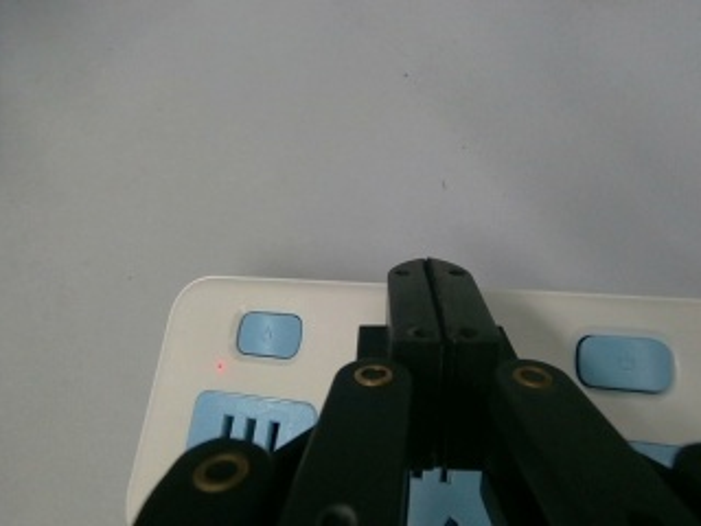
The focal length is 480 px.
How far into the scene is the strip seen at x=196, y=318, counting from the camera, in mm? Return JSON. -> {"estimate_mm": 134}
What distance is there between the strip seen at x=196, y=318 and the surface at x=204, y=435, in mm? Return JSON. -> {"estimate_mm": 31}
Distance of the surface at x=463, y=323 from the lens, in mm? Return JSON. -> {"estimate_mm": 76}
What's the distance to the surface at x=469, y=264 from the camera position, in mm? Return JSON. -> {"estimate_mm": 144}
